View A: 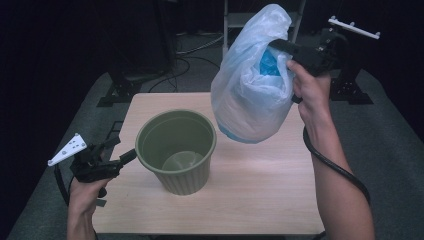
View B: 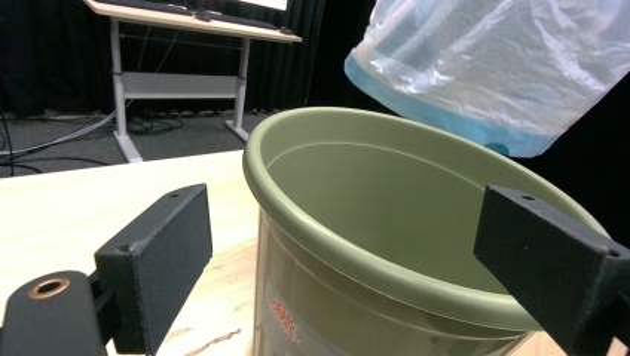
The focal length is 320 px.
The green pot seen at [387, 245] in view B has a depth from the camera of 29.9 centimetres.
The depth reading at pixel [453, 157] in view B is 27.0 centimetres.
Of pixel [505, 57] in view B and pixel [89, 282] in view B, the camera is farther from pixel [505, 57] in view B.
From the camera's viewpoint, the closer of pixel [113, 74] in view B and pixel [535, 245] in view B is pixel [535, 245] in view B.
